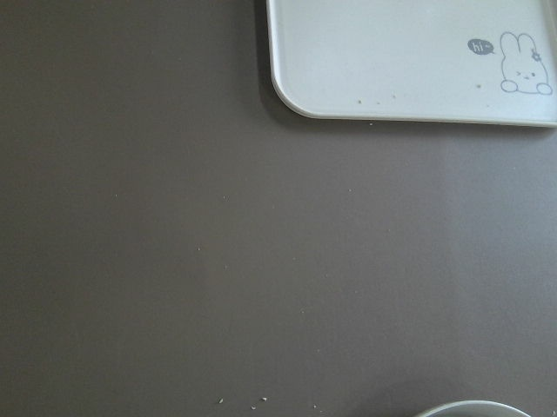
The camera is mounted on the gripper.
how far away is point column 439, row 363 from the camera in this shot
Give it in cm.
29.7 cm
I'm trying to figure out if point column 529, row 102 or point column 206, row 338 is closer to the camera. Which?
Point column 206, row 338
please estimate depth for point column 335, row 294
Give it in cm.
28.7 cm
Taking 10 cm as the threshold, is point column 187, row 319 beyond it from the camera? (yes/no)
Yes
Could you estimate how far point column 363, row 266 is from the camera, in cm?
29.6 cm
